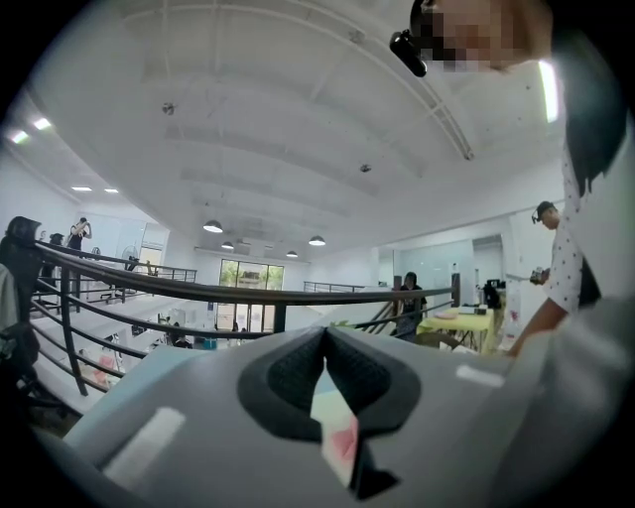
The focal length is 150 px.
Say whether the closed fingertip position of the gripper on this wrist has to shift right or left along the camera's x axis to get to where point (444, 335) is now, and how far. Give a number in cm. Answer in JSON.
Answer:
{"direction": "right", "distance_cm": 105.4}

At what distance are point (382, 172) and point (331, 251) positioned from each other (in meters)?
3.569

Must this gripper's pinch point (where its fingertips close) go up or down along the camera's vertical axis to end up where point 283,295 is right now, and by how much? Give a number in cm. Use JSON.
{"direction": "down", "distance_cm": 14.7}

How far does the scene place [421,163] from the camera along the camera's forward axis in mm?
2711

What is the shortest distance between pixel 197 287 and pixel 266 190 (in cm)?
424.8

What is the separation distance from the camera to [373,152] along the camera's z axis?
107.00 inches

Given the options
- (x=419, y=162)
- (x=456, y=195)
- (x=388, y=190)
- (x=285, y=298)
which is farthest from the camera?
(x=388, y=190)

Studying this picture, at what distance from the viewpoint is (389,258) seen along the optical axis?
529.3 centimetres

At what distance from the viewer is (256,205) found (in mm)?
4893

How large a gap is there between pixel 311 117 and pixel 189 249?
21.833 feet

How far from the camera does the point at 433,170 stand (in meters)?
2.712

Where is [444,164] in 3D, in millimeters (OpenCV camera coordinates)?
(2711, -1999, 2448)

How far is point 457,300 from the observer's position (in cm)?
218.9

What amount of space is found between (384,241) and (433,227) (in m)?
1.371

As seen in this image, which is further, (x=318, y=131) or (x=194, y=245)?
(x=194, y=245)

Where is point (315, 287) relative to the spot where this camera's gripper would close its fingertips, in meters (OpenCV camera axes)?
(-0.288, 1.337, 6.228)

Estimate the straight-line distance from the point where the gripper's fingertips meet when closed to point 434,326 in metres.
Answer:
1.628

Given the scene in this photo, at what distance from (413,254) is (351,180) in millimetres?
3322

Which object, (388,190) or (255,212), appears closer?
(388,190)

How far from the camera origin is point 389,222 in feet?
12.621

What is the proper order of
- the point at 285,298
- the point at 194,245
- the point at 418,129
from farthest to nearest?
1. the point at 194,245
2. the point at 418,129
3. the point at 285,298

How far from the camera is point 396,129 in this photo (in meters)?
2.058

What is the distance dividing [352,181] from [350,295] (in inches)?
144.83

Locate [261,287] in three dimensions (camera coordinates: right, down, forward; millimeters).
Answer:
(-2620, 1415, 6214)

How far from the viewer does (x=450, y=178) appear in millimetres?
2377

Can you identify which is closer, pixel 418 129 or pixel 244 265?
pixel 418 129

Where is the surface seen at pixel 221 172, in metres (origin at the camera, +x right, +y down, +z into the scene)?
(-2.646, -2.200, 3.262)
